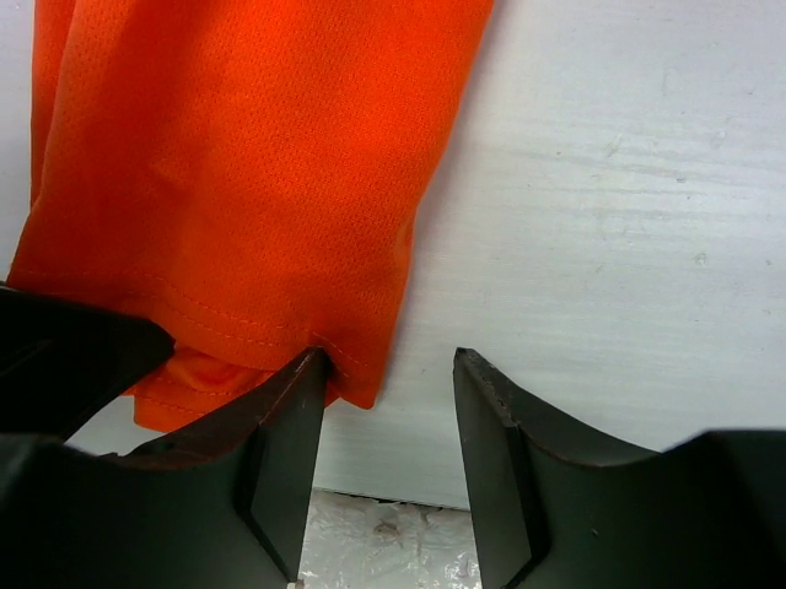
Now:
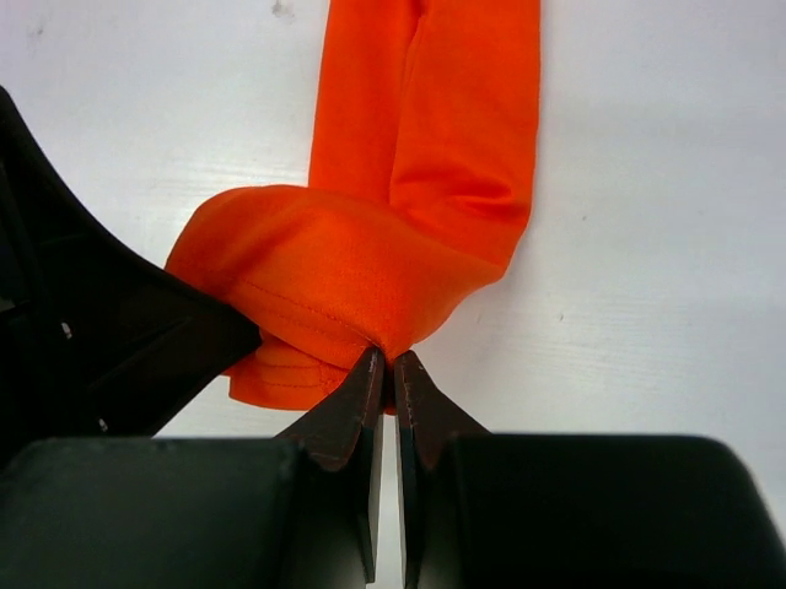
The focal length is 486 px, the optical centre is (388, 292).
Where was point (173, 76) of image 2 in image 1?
out of view
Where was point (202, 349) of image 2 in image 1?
moved
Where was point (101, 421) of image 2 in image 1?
moved
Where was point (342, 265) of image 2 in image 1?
moved
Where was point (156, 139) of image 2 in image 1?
out of view
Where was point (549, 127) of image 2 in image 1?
out of view
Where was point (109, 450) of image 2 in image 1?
on the gripper
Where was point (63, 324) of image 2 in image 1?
moved
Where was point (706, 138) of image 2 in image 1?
out of view
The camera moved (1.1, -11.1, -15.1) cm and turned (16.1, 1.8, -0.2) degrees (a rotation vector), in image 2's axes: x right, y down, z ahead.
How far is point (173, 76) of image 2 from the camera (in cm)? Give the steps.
Match in image 1: out of view, so can't triangulate
Estimated depth ≈ 36.0 cm
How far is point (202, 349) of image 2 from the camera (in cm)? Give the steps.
Match in image 1: it moved, so can't triangulate
Estimated depth ≈ 16.8 cm
